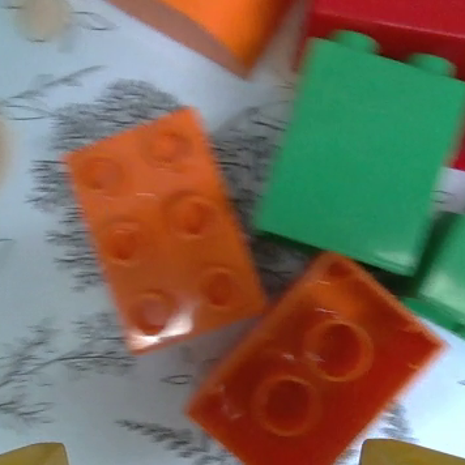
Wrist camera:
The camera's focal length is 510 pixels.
Vertical direction of the lighter orange brick @ (162,231) from the darker orange brick @ (311,375) in the frame: up
The correct sideways move for the gripper to avoid the lighter orange brick @ (162,231) is to the right.
If the lighter orange brick @ (162,231) were picked up and set down at the darker orange brick @ (311,375), it would have traveled across the image to the right.
